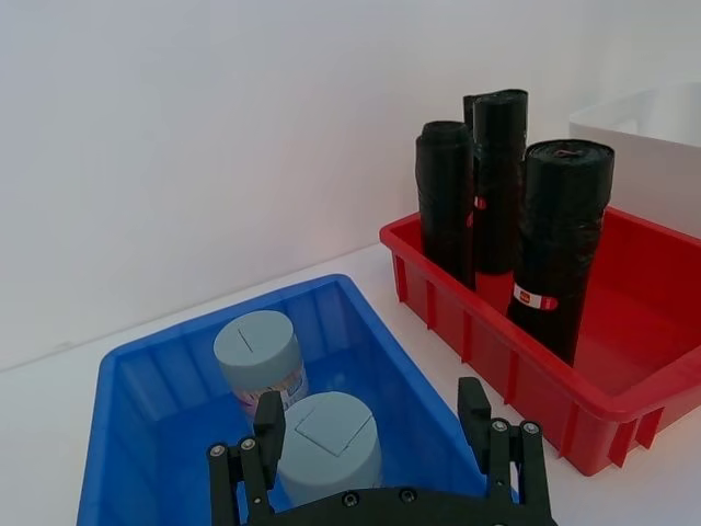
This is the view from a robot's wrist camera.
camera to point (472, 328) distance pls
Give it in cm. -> 30.4 centimetres.
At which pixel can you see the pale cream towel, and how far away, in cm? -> I don't see a pale cream towel.
